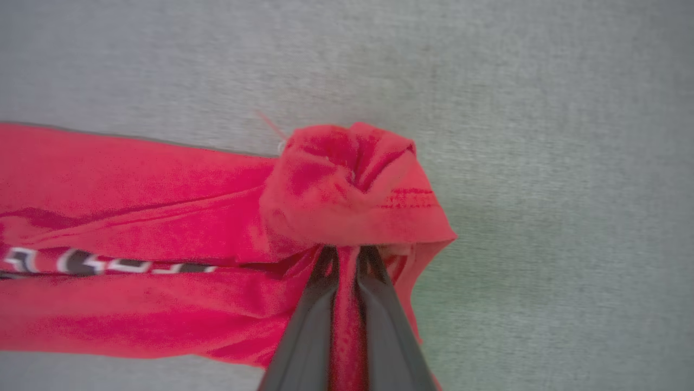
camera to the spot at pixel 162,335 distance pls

Around 15.2 cm.

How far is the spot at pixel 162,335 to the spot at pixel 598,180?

Around 26.1 cm.

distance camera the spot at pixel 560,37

Around 14.8 cm.

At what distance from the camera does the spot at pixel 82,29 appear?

Around 17.1 cm.

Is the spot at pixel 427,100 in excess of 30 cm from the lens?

No.

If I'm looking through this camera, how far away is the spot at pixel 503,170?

Around 14.6 cm.

